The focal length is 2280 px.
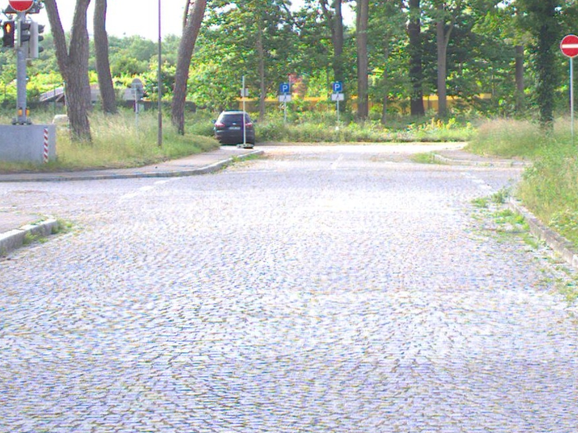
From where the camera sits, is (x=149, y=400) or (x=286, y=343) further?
(x=286, y=343)

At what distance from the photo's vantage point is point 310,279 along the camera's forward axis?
19.4 metres

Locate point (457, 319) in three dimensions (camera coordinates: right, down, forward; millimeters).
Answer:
(1169, 711, 15854)

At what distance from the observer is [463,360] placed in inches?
522

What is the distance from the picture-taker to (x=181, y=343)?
14334mm

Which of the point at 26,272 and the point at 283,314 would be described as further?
the point at 26,272

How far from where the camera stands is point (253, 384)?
12.1m

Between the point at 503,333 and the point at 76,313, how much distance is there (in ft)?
11.4

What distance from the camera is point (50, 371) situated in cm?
1308

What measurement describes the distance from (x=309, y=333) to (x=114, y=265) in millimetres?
7604

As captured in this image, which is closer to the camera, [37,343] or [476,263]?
[37,343]

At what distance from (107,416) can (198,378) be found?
1480mm

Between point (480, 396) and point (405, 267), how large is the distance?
30.5ft

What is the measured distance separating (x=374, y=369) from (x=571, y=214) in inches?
610

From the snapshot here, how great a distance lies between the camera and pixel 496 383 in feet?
40.2

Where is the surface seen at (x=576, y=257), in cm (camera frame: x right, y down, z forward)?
(300, 43, 2375)

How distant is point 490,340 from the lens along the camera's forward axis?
1438cm

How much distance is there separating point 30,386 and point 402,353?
92.7 inches

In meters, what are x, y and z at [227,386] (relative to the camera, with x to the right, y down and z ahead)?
(-0.33, 0.90, 12.13)

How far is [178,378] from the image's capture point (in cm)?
1246

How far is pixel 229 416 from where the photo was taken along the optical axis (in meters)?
10.9

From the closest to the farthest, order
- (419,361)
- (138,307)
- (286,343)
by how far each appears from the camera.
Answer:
(419,361) < (286,343) < (138,307)

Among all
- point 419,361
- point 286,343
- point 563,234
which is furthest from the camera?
point 563,234
